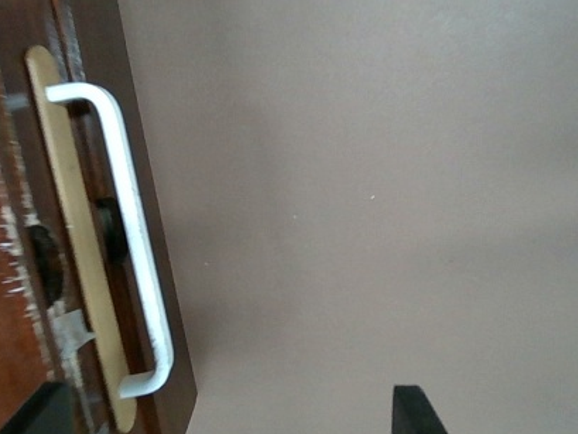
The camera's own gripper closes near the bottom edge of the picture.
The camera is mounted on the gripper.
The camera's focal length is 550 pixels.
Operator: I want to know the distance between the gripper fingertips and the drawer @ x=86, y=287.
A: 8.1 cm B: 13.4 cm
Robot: B: 13.4 cm
